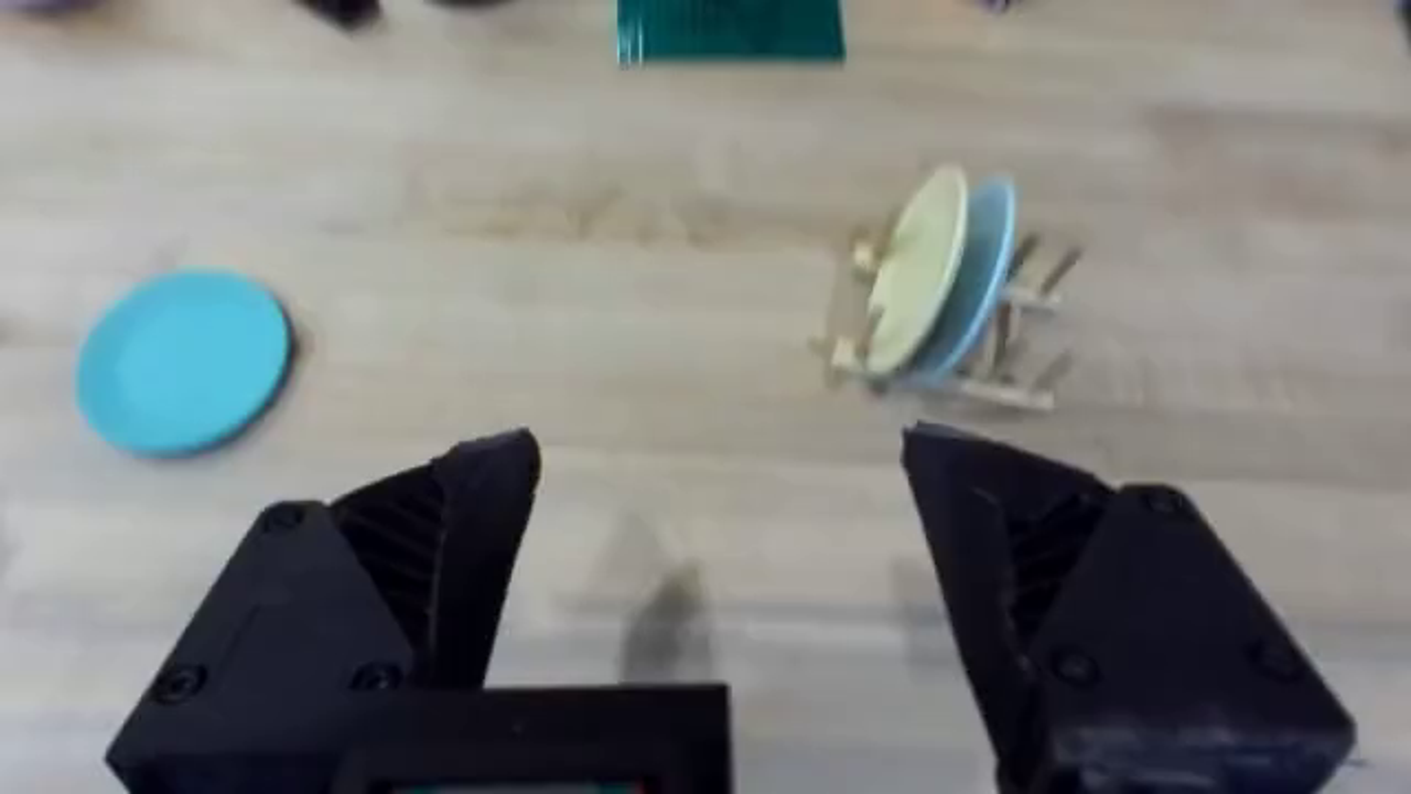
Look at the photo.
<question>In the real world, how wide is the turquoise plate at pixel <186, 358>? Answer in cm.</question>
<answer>Maybe 12.0 cm.</answer>
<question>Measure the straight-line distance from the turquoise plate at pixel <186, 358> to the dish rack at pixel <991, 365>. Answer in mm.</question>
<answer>Looks like 468 mm.</answer>
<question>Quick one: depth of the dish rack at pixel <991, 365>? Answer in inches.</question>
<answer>19.0 in from the camera.</answer>
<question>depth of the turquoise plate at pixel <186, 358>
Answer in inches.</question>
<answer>That's 18.1 in.</answer>
